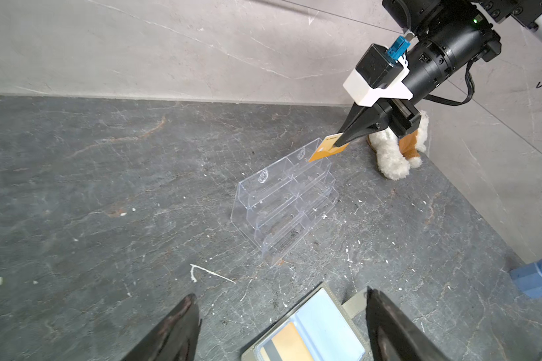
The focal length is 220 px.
need to line up on the gold card at (294, 353), how much each way
Give it in cm. Roughly is fine. Digits only. Positive means right and down.
(+1, +23)
need to line up on the grey card holder at (332, 325), how much each way
Give it in cm. Roughly is fine. Digits only. Count right and down as positive.
(+7, +23)
How much approach distance remains between the fingertips and the gold card at (294, 353)? Give it in cm. Roughly is fine. Digits only.
10
How far to go forward till I'm level with the grey card holder at (332, 325)? Give it in cm. Roughly is fine. Digits only.
14
